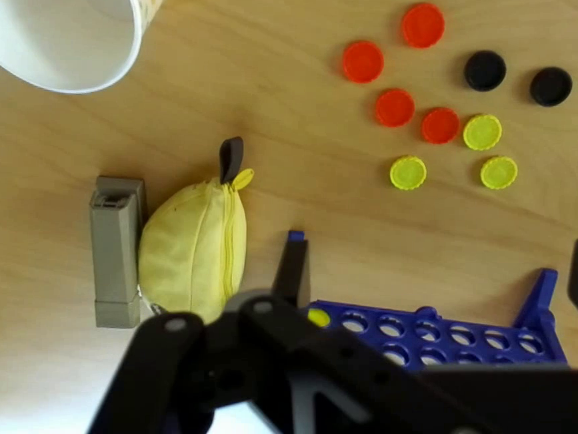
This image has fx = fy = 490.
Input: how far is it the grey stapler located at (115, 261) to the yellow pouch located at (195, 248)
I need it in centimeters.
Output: 7.0 centimeters
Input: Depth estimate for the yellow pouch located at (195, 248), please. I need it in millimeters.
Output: 416 millimeters
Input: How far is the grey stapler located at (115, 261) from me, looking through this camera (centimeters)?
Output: 42.0 centimeters
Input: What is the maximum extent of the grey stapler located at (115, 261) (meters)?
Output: 0.135 meters
